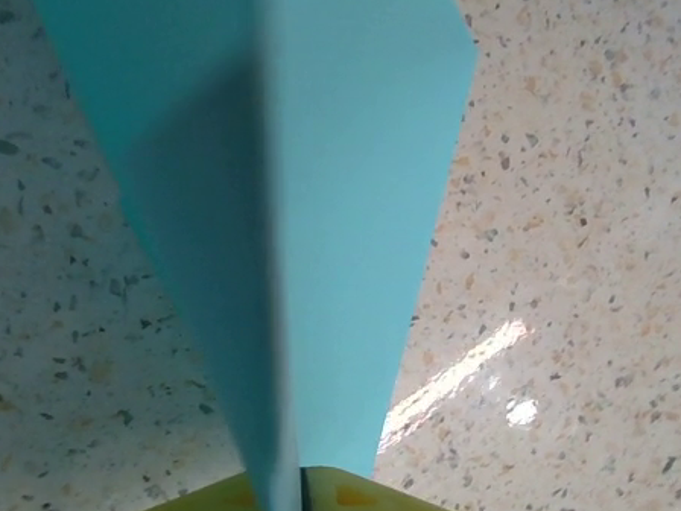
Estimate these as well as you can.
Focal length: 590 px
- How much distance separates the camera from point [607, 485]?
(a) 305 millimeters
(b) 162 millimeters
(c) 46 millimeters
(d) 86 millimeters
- b
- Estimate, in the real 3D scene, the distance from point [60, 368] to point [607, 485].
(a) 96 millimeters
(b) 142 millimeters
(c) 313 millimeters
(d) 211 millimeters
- b
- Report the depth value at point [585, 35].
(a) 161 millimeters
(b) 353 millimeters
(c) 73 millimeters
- a
